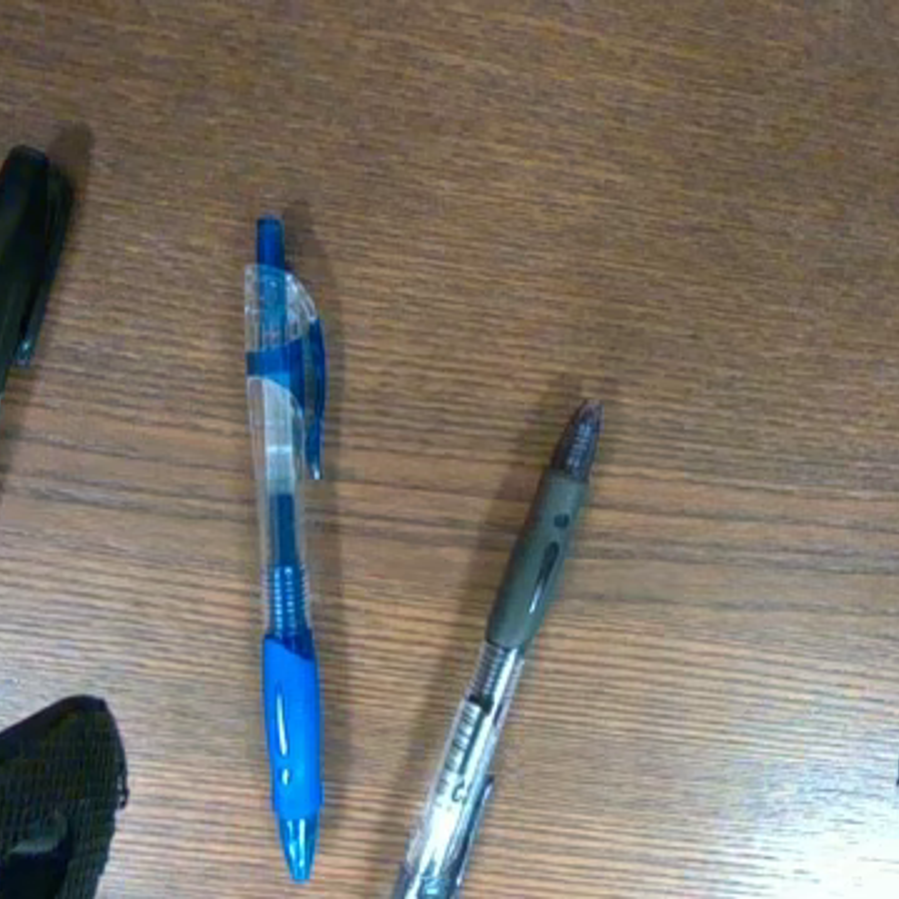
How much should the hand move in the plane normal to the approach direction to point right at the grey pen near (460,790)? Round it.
The alignment correction needed for the grey pen near (460,790) in the gripper frame is 1 cm left and 7 cm down.

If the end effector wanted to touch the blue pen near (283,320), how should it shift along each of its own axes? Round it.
The TCP reaches the blue pen near (283,320) after a tool-frame translation of 5 cm left, 2 cm up and 9 cm forward.

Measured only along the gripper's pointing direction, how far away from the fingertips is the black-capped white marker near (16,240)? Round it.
9 cm in the pointing direction.

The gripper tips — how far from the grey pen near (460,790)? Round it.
approx 9 cm

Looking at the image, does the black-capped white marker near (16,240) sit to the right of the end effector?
no

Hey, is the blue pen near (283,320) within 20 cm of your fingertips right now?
yes

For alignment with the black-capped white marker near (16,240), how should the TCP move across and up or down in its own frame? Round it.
Move the gripper 10 cm left and 4 cm up.

